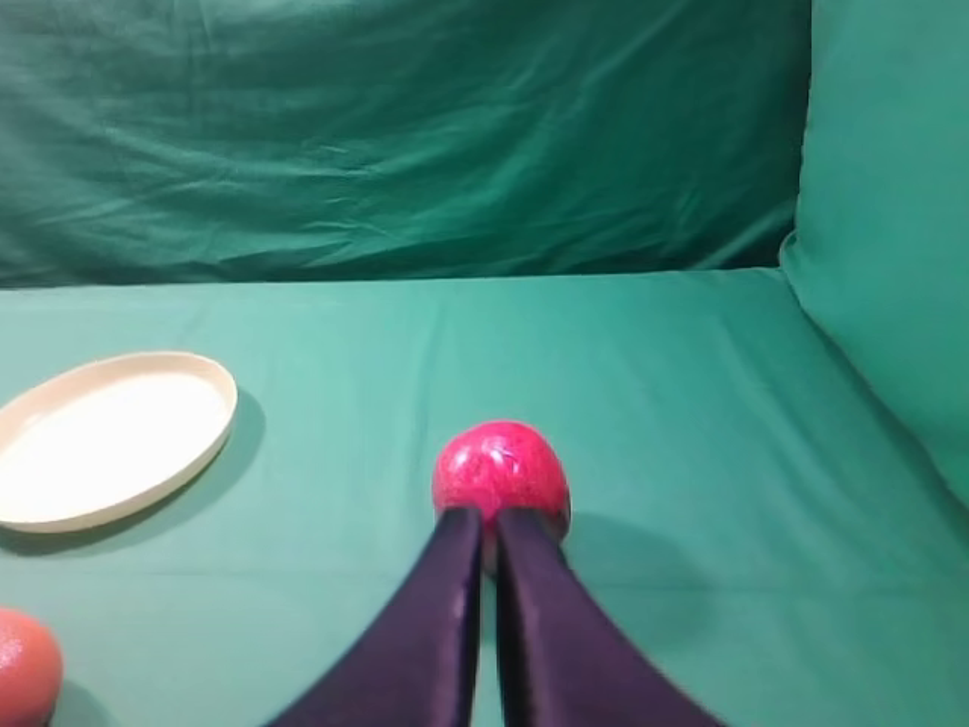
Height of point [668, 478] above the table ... 0 in
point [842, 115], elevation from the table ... 6 in
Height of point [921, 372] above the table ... 2 in
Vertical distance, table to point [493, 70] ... 7 in
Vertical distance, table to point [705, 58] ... 7 in
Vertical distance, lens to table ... 13 in
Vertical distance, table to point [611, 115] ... 5 in
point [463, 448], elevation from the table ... 3 in
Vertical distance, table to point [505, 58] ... 7 in
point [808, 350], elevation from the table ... 0 in
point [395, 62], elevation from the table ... 7 in
